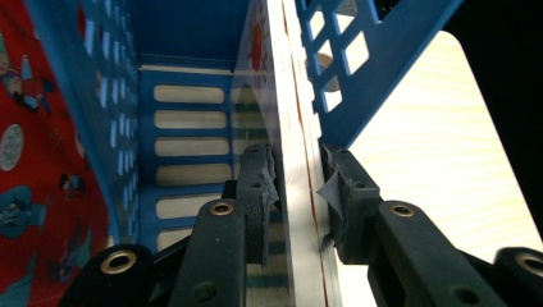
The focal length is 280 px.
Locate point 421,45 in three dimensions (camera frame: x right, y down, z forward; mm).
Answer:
(40, -29, 73)

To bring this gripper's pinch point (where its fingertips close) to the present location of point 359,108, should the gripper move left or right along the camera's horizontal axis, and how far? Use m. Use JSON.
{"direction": "right", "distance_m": 0.021}

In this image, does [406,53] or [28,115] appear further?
[28,115]

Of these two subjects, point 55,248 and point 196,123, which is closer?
point 55,248

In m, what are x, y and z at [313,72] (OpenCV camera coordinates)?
(0.016, -0.032, 0.108)

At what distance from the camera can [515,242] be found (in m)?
0.312

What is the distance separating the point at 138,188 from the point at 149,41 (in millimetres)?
114

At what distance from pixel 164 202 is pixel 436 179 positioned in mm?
278

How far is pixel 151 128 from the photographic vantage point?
21.8 cm

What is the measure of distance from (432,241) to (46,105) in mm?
150

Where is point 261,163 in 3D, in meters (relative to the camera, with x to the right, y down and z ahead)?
(-0.003, 0.003, 0.093)

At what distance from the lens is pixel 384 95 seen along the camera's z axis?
0.281 feet

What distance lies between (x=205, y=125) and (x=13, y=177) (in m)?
0.144

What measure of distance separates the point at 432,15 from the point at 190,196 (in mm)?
189

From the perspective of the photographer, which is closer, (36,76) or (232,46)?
(36,76)

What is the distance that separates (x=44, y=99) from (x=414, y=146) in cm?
32.0

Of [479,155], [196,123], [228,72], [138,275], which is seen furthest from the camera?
[479,155]

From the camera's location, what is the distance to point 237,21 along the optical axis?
0.682ft

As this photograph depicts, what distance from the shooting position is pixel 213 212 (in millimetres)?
70

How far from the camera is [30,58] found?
108 millimetres

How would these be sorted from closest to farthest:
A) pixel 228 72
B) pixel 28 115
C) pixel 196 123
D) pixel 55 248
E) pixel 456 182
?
pixel 28 115 → pixel 55 248 → pixel 196 123 → pixel 228 72 → pixel 456 182

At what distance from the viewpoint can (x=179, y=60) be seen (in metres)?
0.241

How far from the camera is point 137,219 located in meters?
0.187

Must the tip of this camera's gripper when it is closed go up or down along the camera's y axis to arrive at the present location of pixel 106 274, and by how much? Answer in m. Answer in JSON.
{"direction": "down", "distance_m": 0.017}

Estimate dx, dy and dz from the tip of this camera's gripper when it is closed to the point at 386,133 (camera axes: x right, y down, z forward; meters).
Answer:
(0.115, -0.029, 0.187)

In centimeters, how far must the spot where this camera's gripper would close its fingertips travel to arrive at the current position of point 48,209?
10.9

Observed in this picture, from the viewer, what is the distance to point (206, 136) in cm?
23.2
